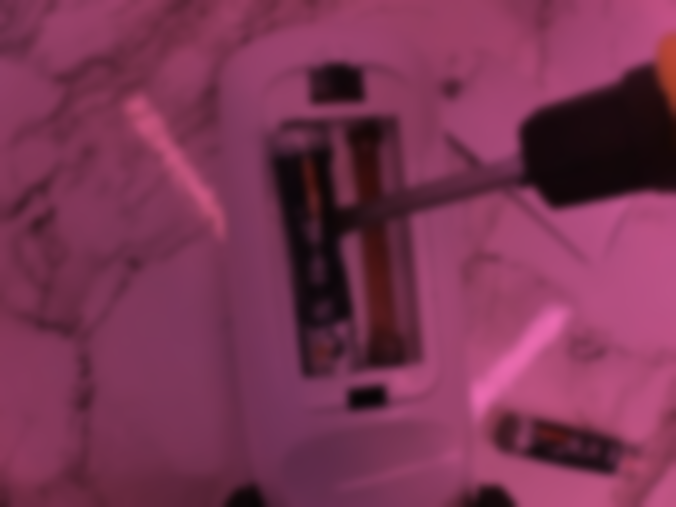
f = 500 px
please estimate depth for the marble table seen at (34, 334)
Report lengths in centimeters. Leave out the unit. 9.4
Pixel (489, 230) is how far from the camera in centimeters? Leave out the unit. 11.0
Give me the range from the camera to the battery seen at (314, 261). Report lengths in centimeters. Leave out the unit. 8.3
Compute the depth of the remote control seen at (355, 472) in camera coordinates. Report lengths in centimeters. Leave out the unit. 8.0
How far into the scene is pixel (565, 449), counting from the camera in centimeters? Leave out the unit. 9.9
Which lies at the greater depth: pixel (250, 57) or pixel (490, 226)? pixel (490, 226)
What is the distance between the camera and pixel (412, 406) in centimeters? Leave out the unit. 8.3
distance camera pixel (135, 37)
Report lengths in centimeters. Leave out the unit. 10.3
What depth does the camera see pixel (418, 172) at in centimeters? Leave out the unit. 8.8
